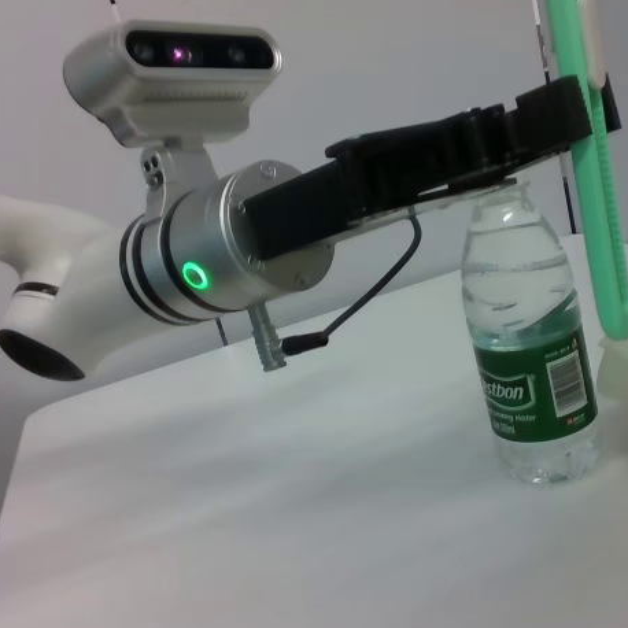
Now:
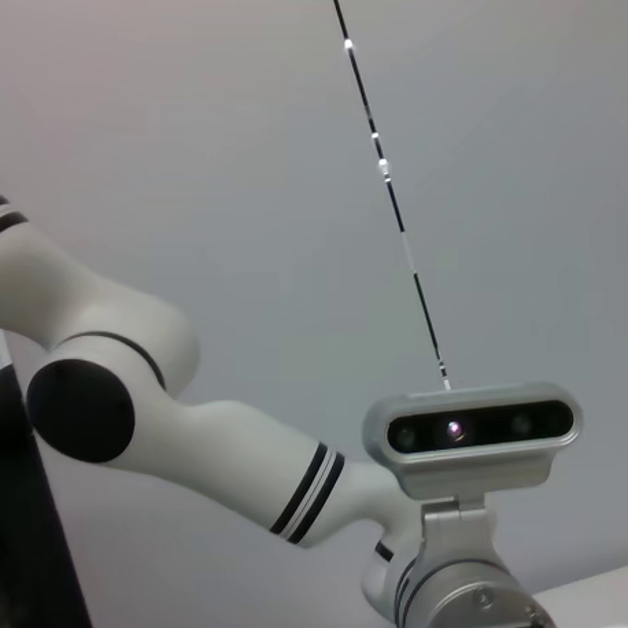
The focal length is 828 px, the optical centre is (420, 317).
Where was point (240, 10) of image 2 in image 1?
out of view
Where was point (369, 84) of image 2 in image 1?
out of view
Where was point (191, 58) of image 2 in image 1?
out of view
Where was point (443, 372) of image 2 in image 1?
hidden
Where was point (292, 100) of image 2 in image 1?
out of view
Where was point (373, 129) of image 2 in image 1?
out of view
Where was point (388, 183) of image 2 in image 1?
out of view
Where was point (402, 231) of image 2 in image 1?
out of view
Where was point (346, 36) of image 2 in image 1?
out of view
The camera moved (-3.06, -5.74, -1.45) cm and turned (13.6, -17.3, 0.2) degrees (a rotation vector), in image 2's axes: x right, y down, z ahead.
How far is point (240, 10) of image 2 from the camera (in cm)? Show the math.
In image 1: out of view, so can't triangulate
Estimated depth: about 79.0 cm
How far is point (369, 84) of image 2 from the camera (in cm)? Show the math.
In image 1: out of view, so can't triangulate
Estimated depth: about 81.1 cm
